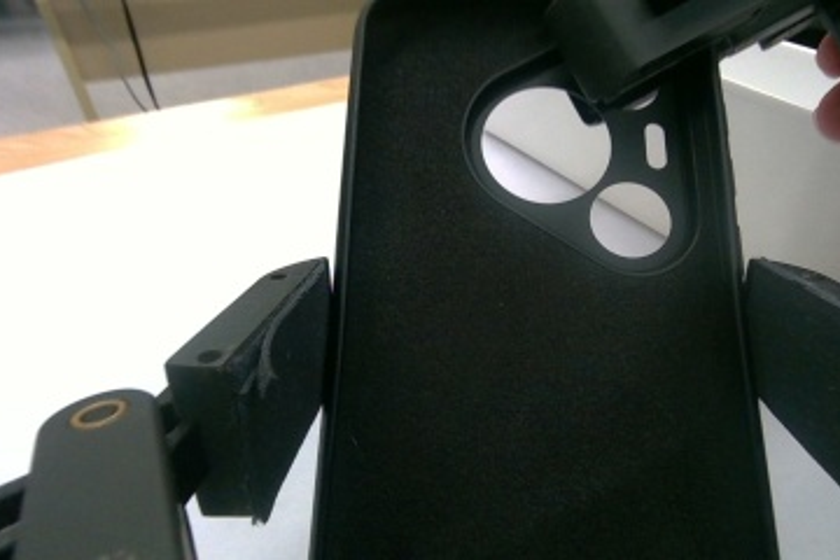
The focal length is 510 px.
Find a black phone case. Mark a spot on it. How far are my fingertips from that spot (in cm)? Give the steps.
Where the fingertips would meet: pixel (528, 289), depth ≈ 11.2 cm
Black phone case: pixel (542, 435), depth ≈ 8.2 cm
Ahead = object depth - fingertip depth = 8.2 - 11.2 = -3.0 cm
Right of the fingertips ≈ 0.0 cm
Down from the fingertips ≈ 2.3 cm
Total distance = √(ahead² + right² + down²) = √((-3.0)² + 0.0² + 2.3²) = 3.8 cm
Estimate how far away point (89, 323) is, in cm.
21.2
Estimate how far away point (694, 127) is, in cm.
9.9
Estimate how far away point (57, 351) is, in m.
0.200
